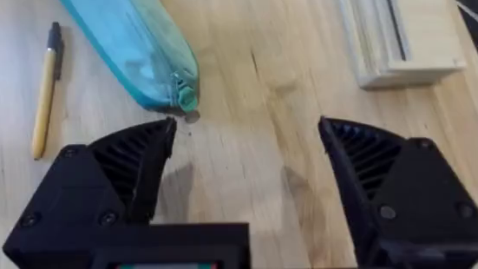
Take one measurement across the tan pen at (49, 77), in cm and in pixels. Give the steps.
Physical size ≈ 14.9 cm
Endpoints: (38, 158), (58, 23)
Size in pixels = √((58 - 38)² + (158 - 23)²) = 136 px
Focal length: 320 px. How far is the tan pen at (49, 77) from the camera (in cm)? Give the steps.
Depth = focal length · physical size / size in pixels = 320 · 14.9 / 136 = 35.1 cm
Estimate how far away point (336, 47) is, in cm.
41.1
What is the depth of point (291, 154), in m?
0.361
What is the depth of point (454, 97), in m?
0.424
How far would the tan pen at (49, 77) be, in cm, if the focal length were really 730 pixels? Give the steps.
Depth = focal length · physical size / size in pixels = 730 · 14.9 / 136 = 80.0 cm
